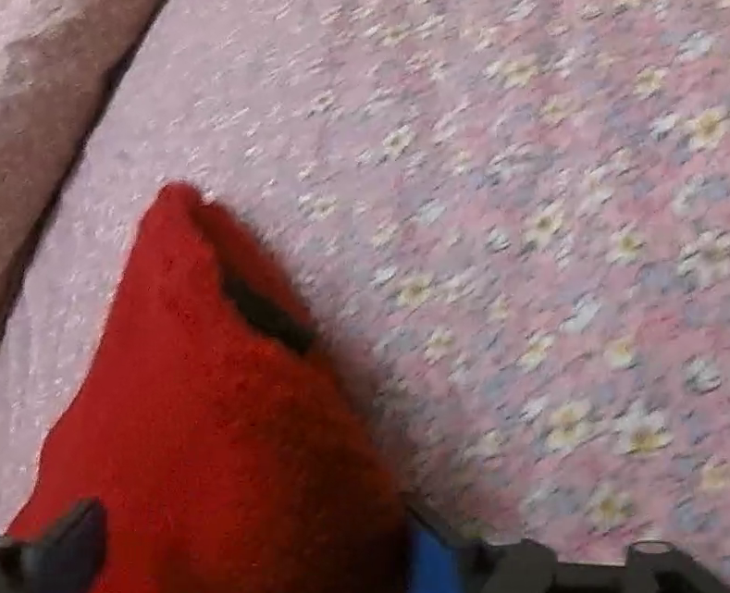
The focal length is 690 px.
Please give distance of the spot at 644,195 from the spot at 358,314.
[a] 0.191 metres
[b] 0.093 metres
b
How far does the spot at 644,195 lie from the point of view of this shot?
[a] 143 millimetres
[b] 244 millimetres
a
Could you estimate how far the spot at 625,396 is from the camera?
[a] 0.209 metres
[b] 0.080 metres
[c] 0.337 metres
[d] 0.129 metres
d
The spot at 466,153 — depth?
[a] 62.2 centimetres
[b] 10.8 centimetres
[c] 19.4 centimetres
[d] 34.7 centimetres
c
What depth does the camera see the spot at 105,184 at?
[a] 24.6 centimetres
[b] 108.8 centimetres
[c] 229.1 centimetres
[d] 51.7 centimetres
d
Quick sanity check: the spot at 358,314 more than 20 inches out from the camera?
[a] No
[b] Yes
a
